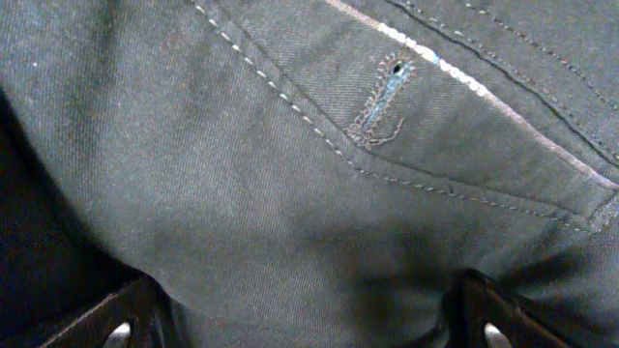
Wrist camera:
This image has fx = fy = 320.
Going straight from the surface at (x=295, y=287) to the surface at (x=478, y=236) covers 0.06m.
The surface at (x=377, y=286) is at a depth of 0.09m.
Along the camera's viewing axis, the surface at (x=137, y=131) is 0.08m out.
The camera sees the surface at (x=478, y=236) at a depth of 0.09m.
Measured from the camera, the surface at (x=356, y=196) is 0.08m away.
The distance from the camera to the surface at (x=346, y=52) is 0.08m.
